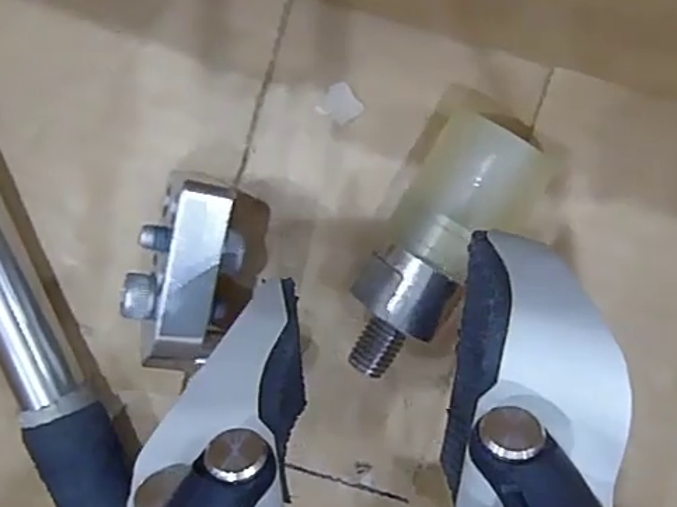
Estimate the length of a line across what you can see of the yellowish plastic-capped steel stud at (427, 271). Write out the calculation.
Actual size: about 6.2 cm
Opposite edges: (368, 374), (512, 124)
Size in pixels = sqrt((512 - 368)^2 + (374 - 124)^2) = 289 px
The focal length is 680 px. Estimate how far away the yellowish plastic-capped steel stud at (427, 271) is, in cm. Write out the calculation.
Depth = focal length * actual size / size in pixels = 680 * 6.2 / 289 = 14.6 cm
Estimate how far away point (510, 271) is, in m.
0.106
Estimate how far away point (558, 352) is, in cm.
9.2
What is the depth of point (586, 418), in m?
0.088
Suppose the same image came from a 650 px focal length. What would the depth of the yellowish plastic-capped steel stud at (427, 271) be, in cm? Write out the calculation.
Depth = focal length * actual size / size in pixels = 650 * 6.2 / 289 = 13.9 cm
